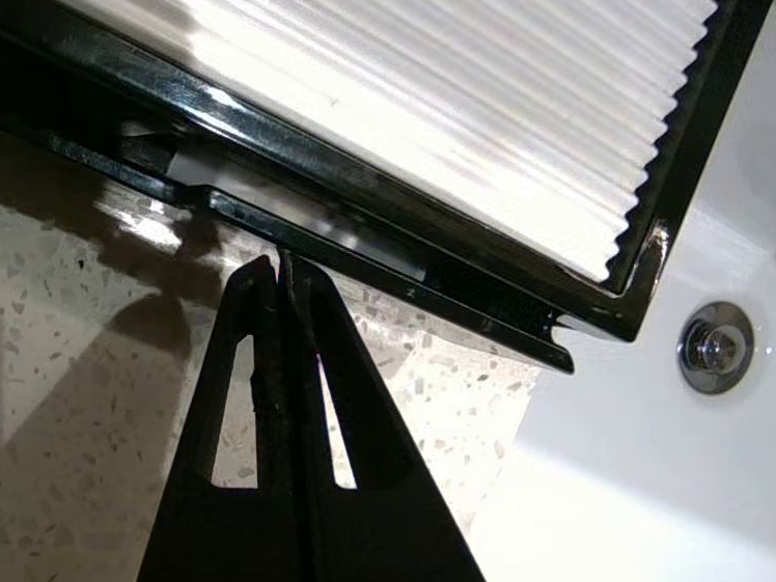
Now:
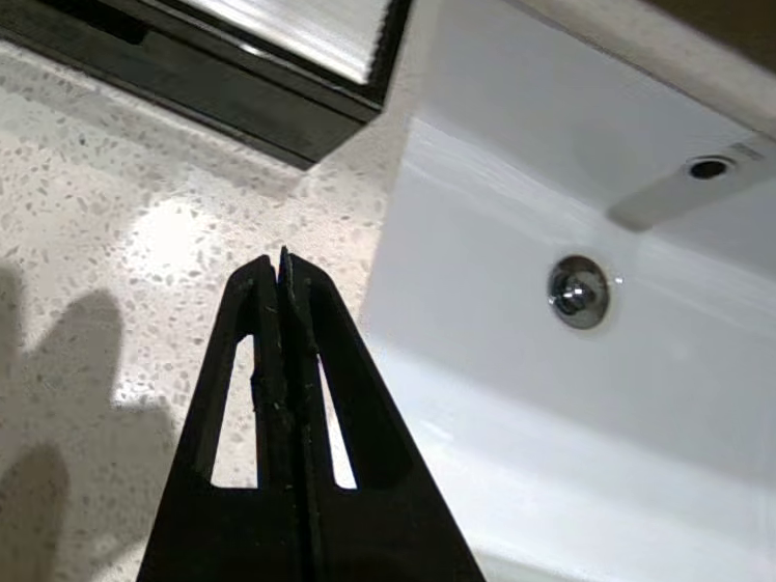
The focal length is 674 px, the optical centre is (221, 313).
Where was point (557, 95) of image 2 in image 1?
out of view
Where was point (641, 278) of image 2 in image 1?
out of view
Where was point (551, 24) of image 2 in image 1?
out of view
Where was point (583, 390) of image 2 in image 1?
[699, 470]
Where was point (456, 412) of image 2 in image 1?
[545, 496]
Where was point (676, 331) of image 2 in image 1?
out of view
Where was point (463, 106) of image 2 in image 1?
hidden
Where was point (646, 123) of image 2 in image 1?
out of view
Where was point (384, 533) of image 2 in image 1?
on the gripper
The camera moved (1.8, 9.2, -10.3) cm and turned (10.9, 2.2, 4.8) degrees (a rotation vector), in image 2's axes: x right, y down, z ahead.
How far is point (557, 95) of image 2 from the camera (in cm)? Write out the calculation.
Same point in image 1: out of view, so can't triangulate
Depth ≈ 41.6 cm
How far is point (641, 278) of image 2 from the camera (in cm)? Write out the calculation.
Same point in image 1: out of view, so can't triangulate
Depth ≈ 53.0 cm
